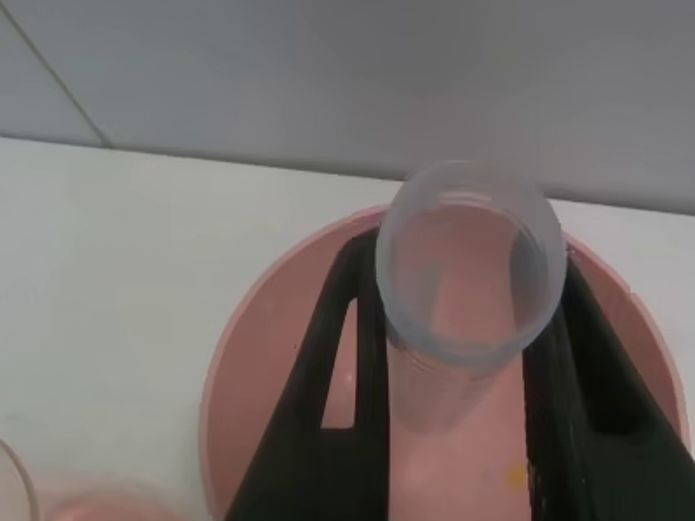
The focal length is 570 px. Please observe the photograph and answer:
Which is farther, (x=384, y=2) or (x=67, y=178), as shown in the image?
(x=67, y=178)

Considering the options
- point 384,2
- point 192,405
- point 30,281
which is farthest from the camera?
point 30,281

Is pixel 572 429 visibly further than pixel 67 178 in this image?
No

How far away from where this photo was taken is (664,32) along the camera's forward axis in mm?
196

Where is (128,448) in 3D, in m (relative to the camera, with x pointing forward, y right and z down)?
(0.256, -0.095, 0.083)

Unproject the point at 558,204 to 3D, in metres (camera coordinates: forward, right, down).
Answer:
(0.289, 0.111, -0.029)

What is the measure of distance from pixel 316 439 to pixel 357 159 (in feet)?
0.780

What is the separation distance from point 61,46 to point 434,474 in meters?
0.256

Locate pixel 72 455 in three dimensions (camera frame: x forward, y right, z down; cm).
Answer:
(25.7, -12.0, 8.6)

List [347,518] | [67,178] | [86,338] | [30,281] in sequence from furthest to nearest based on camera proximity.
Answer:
[67,178], [30,281], [86,338], [347,518]

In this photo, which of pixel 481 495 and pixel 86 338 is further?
pixel 86 338

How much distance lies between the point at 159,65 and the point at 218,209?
7.7 centimetres

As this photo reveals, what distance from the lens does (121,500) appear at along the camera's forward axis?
0.244m

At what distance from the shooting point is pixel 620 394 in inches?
3.16

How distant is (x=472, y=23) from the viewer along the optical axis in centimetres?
21.3

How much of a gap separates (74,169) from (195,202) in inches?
3.14

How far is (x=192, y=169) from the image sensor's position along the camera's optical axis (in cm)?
33.1

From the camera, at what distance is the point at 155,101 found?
0.299 metres

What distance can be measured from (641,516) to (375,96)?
223mm

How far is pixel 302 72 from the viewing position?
0.844ft

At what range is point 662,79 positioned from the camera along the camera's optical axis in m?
0.213

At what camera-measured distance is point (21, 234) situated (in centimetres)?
32.3

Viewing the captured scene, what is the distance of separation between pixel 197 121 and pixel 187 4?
2.98 inches
